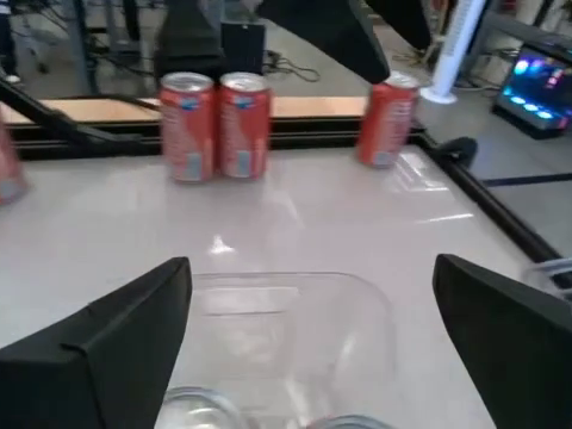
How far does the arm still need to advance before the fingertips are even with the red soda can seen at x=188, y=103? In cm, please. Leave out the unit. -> 33.9
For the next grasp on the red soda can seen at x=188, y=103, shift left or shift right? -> left
